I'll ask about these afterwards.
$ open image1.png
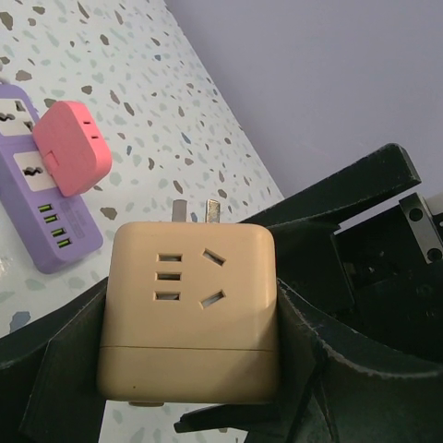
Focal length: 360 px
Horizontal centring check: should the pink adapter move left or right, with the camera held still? right
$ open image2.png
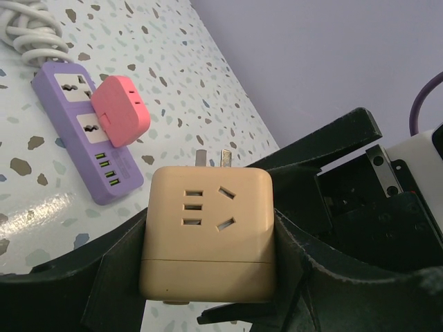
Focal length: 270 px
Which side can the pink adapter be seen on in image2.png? left
